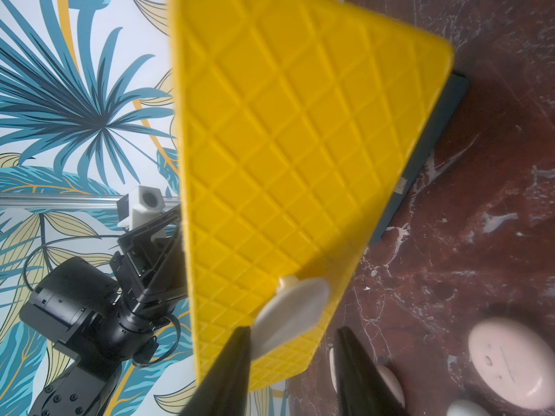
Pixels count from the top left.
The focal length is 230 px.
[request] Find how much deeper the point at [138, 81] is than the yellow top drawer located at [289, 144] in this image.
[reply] 44.8 centimetres
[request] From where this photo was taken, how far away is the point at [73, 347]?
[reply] 27.0 centimetres
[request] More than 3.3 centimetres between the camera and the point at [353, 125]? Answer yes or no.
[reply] yes
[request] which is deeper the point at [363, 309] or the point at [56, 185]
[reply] the point at [56, 185]
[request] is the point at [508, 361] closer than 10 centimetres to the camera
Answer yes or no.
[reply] no
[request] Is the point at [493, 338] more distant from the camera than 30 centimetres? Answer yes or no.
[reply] no
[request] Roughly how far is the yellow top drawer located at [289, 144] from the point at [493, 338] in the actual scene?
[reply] 20.2 centimetres
